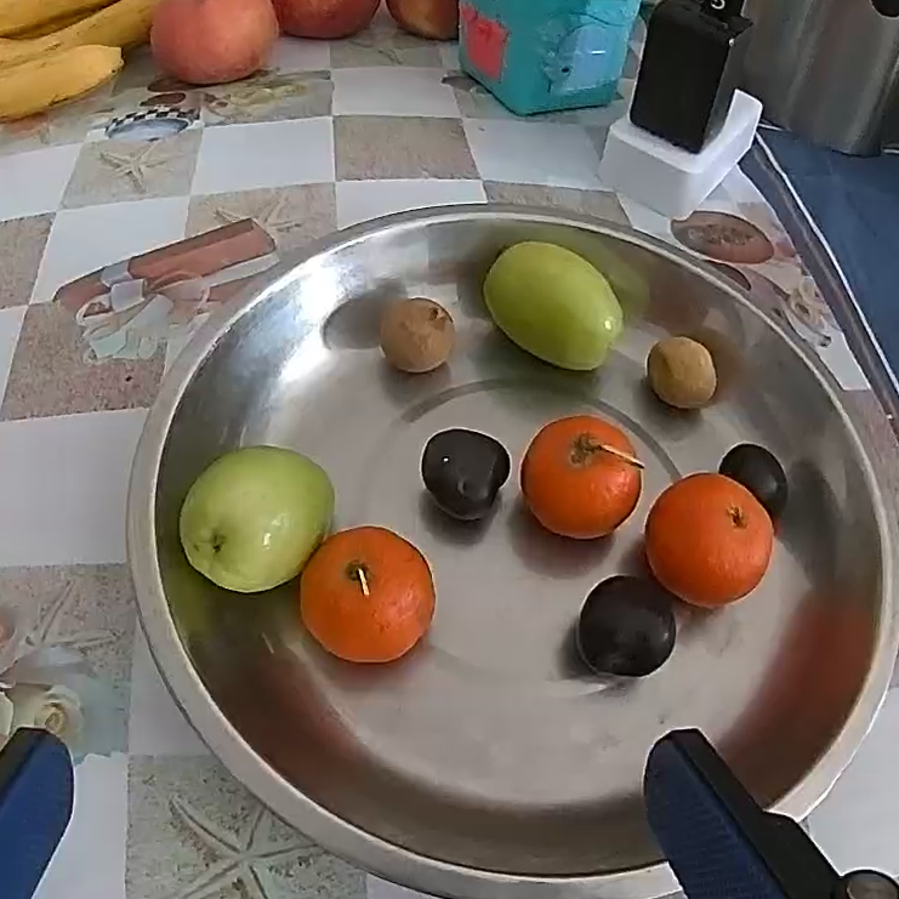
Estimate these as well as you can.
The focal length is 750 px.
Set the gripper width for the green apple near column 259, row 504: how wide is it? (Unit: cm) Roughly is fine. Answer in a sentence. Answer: The estimated width of the green apple near column 259, row 504 is 4 cm.
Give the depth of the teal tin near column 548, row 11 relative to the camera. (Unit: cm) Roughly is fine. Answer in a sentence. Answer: Measured from the camera, the teal tin near column 548, row 11 is 28 cm away.
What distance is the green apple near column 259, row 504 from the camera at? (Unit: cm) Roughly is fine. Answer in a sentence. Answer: From the viewpoint of this photo, the green apple near column 259, row 504 is 19 cm away.
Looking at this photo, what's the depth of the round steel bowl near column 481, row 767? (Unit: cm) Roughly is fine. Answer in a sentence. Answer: The depth of the round steel bowl near column 481, row 767 is 19 cm.
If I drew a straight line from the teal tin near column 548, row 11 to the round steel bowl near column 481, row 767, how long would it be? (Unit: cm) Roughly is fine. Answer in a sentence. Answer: The real-world distance between the teal tin near column 548, row 11 and the round steel bowl near column 481, row 767 is approximately 33 cm.
